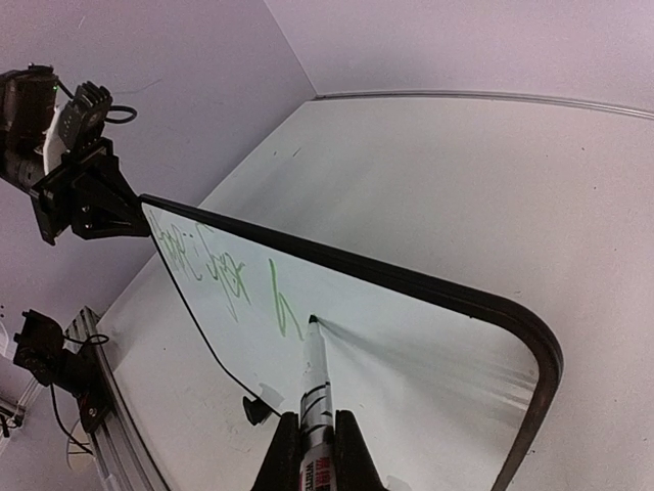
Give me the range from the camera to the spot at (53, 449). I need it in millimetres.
414 mm
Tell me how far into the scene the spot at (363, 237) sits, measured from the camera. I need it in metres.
0.431 m
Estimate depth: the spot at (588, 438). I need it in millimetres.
182 mm
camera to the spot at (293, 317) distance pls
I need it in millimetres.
156 mm
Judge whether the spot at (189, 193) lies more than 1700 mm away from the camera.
nope
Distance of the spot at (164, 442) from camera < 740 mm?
yep
